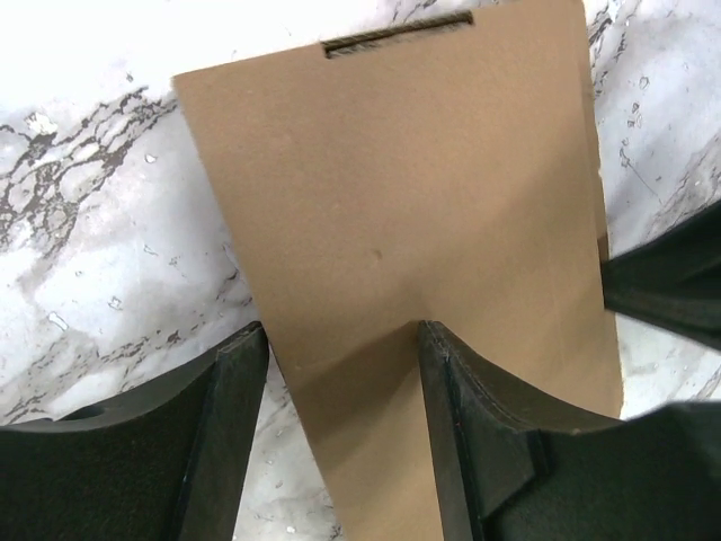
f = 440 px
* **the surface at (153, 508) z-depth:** 67 millimeters
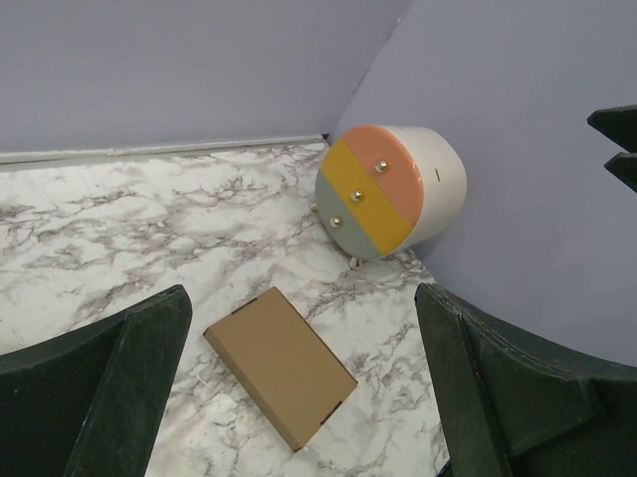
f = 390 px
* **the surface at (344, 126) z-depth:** 1032 millimeters
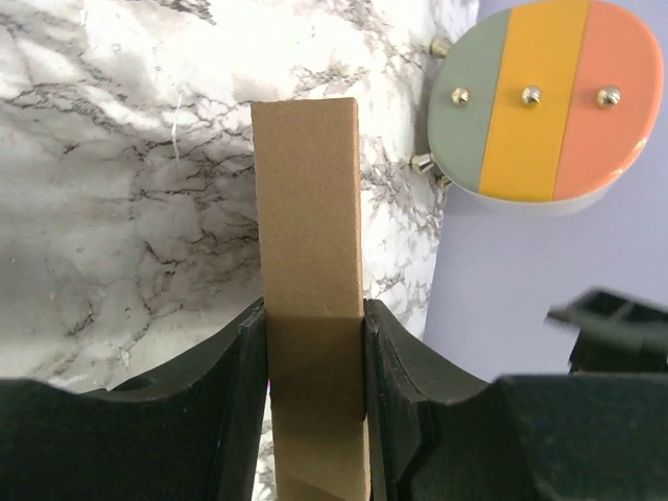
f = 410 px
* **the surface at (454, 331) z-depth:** 764 millimeters
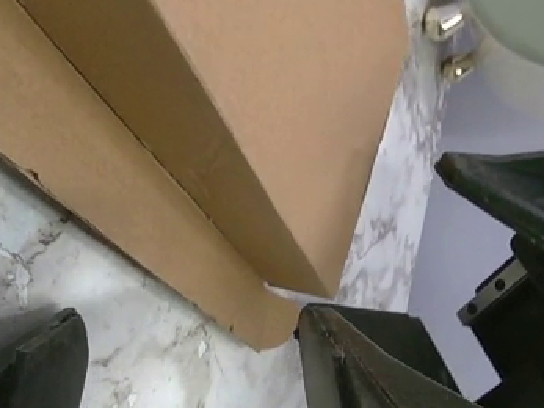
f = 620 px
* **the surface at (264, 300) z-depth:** 253 millimeters
